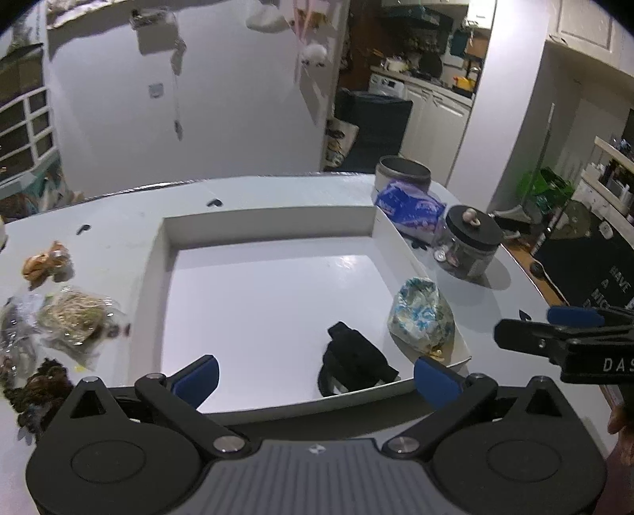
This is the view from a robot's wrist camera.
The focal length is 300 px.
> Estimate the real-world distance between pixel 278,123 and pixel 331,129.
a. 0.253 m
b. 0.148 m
a. 0.253 m
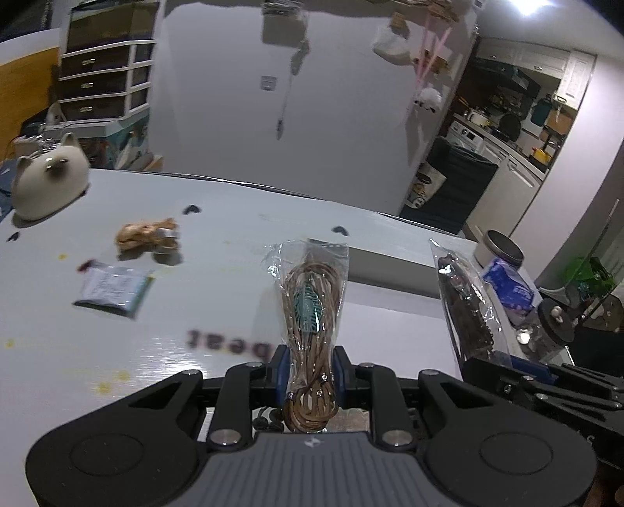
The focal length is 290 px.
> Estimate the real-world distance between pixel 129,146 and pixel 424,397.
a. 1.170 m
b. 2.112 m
a. 1.170 m
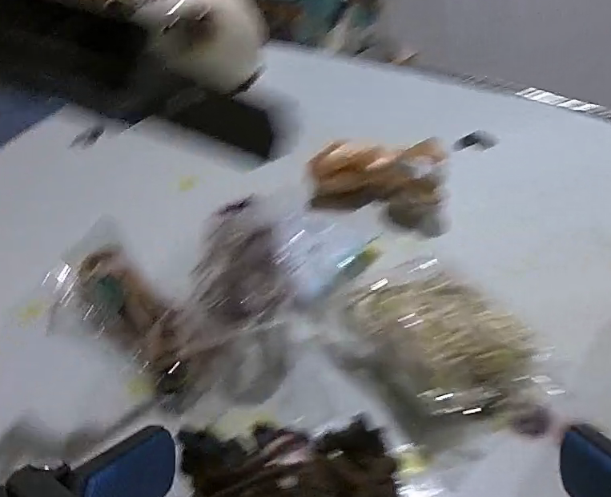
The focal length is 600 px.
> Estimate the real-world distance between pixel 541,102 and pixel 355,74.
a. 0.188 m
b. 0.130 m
a. 0.188 m
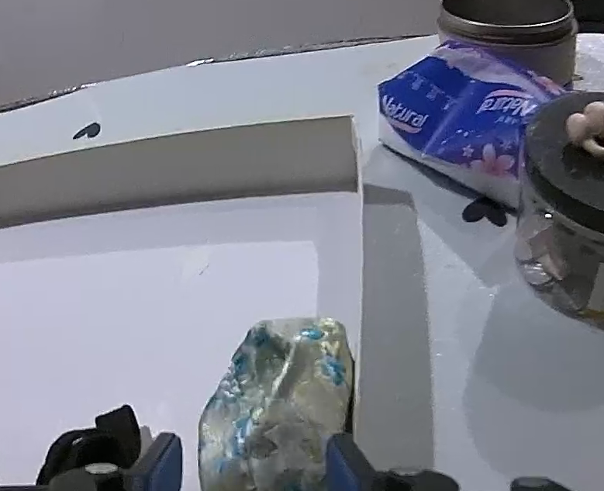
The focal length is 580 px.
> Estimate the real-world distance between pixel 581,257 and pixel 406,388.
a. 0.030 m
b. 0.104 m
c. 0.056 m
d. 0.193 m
b. 0.104 m
